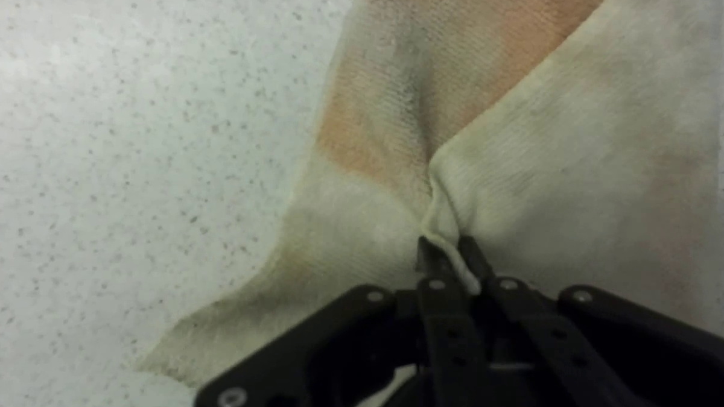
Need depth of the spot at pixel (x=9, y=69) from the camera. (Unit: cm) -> ~16.2 centimeters
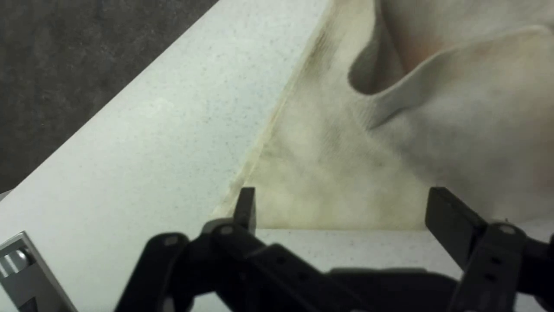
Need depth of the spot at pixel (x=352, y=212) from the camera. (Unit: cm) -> ~24.7 centimeters
